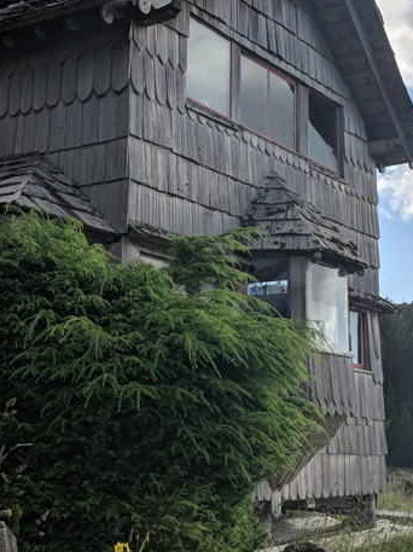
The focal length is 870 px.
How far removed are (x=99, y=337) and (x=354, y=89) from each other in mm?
11285

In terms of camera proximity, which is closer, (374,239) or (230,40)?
(230,40)

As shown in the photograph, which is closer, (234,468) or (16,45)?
(234,468)

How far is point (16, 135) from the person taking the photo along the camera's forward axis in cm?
1057

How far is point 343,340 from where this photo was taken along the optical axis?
12.5 meters

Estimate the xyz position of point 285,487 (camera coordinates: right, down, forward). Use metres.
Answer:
(1.00, 2.67, 11.21)

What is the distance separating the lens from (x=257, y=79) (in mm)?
12397

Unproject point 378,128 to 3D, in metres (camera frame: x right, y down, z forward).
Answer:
(3.01, -2.59, 15.35)

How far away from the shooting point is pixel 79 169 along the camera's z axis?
32.6 feet

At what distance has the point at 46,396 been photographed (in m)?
4.70

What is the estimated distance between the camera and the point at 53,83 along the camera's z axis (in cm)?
1033

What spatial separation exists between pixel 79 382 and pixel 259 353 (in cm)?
100

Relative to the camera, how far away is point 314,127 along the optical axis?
13936 millimetres

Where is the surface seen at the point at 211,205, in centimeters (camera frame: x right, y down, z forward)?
(7, -88, 1094)

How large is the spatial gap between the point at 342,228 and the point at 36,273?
954cm

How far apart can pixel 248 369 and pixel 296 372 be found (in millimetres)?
335

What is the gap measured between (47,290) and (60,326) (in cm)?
40

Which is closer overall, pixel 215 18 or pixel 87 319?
pixel 87 319

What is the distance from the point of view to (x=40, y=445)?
182 inches

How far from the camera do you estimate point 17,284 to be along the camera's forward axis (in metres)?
4.86

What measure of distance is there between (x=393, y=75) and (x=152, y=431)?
37.2 ft

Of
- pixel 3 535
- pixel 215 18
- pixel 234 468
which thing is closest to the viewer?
pixel 3 535

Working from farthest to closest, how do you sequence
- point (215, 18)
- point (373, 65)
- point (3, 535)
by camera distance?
1. point (373, 65)
2. point (215, 18)
3. point (3, 535)
